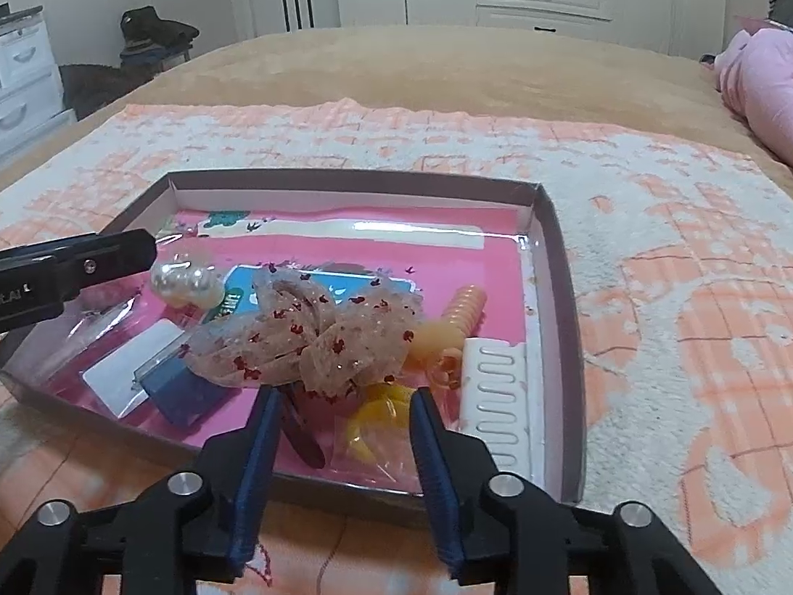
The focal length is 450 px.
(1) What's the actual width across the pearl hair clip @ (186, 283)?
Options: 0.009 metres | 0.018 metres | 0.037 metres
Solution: 0.037 metres
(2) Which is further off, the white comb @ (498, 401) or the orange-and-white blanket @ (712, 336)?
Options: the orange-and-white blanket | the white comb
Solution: the orange-and-white blanket
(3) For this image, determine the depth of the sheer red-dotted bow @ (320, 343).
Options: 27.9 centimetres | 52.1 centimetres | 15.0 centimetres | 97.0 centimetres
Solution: 15.0 centimetres
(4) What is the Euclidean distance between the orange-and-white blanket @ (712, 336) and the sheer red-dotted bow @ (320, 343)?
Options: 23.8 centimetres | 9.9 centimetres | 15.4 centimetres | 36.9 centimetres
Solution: 23.8 centimetres
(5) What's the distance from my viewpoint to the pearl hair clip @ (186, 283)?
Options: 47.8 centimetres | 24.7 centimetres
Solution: 24.7 centimetres
